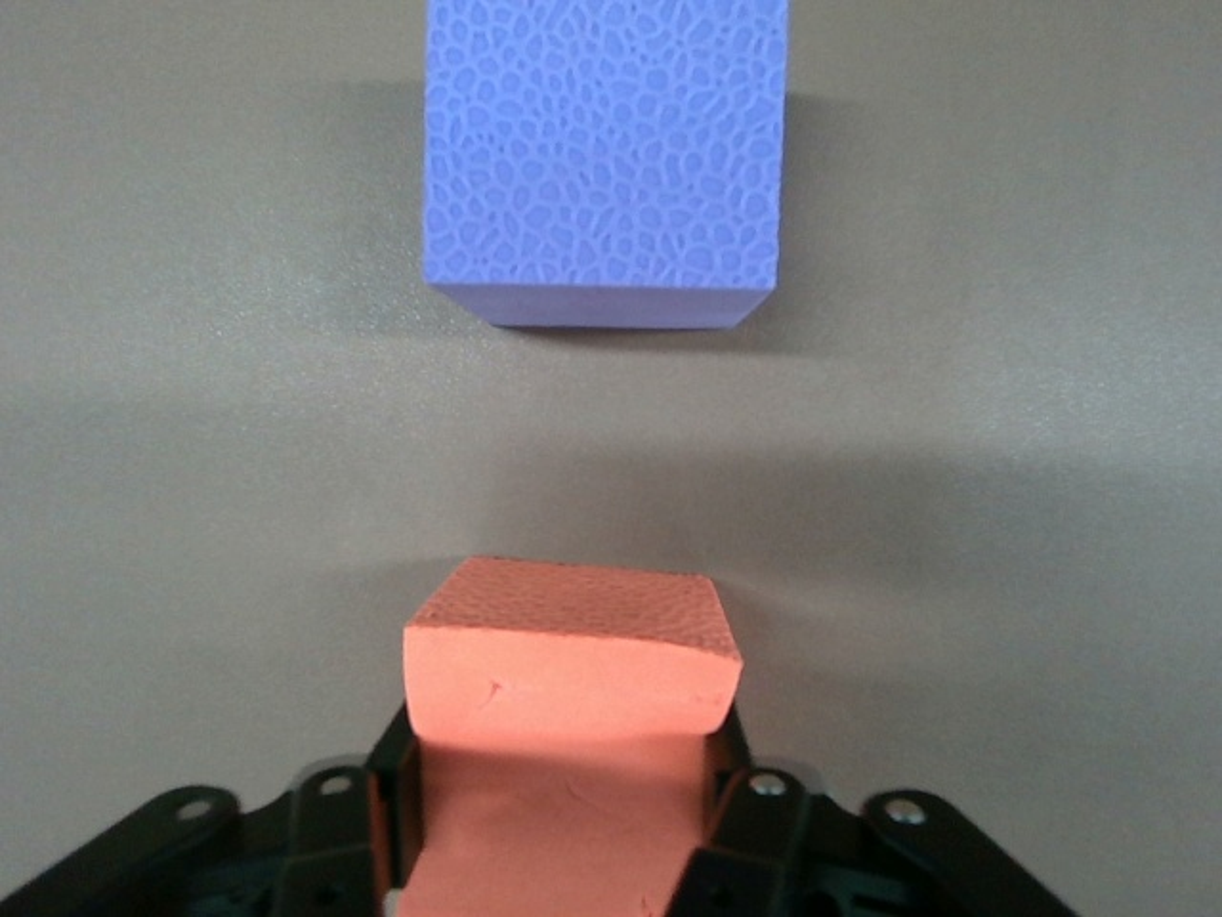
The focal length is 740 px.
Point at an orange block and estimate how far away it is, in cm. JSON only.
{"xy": [569, 688], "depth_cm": 13.1}
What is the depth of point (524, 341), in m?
0.18
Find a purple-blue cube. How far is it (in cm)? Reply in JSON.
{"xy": [604, 132], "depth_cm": 12.0}
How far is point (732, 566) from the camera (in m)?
0.18
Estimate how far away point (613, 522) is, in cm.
18.5
